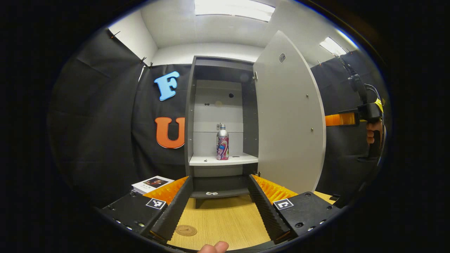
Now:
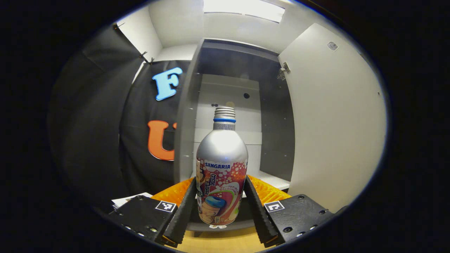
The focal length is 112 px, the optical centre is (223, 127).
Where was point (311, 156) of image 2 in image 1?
[268, 139]
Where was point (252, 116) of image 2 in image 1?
[236, 111]
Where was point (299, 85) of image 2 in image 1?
[263, 91]
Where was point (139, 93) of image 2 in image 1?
[144, 95]
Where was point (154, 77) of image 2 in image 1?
[155, 80]
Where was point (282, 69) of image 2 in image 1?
[253, 77]
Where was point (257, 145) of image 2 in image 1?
[240, 132]
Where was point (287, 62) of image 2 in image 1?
[256, 72]
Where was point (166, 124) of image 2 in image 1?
[169, 119]
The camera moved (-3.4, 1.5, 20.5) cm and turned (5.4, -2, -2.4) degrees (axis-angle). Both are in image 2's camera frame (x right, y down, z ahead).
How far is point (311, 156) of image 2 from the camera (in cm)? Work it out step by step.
In image 1: (268, 139)
Lens distortion: too large to triangulate
Depth ≈ 22.5 cm
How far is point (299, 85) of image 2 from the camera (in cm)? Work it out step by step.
In image 1: (263, 91)
Lens distortion: too large to triangulate
Depth ≈ 28.0 cm
